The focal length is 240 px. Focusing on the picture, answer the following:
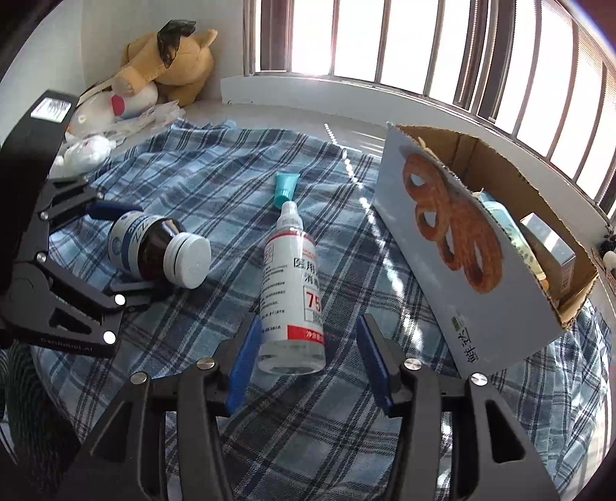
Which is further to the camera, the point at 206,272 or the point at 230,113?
the point at 230,113

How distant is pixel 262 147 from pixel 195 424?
35.3 centimetres

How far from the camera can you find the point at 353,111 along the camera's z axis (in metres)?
0.466

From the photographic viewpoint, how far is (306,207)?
234 mm

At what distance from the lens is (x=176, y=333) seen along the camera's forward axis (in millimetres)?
145

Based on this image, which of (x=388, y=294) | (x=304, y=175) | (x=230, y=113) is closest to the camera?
(x=388, y=294)

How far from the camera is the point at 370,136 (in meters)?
0.402

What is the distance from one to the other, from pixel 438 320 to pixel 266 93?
2.096ft

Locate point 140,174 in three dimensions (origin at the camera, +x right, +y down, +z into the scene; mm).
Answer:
(-248, -124, 272)

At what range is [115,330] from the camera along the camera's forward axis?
95 mm

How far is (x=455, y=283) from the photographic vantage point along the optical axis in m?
0.134

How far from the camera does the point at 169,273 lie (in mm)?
137

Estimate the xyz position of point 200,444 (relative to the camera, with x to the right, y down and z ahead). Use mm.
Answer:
(-27, 47, 41)

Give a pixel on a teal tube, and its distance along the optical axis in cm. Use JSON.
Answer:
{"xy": [286, 187], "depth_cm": 23.5}

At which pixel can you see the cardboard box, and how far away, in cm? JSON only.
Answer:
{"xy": [501, 328], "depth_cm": 9.4}

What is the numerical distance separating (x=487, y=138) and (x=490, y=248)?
0.459 metres

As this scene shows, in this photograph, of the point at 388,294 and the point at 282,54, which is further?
the point at 282,54

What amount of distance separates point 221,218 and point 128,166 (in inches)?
9.13

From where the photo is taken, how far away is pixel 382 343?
0.274 ft

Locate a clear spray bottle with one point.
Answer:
[289,278]
